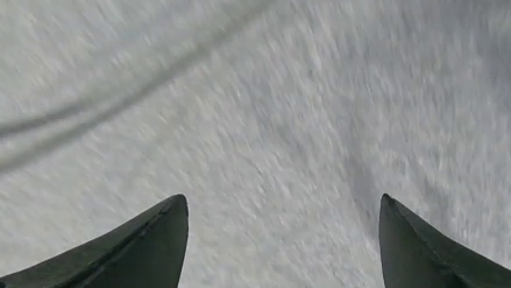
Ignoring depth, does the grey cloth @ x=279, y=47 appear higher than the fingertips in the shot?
yes
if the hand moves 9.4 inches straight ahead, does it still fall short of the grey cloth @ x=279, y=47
no
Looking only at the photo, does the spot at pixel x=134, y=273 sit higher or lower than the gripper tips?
lower
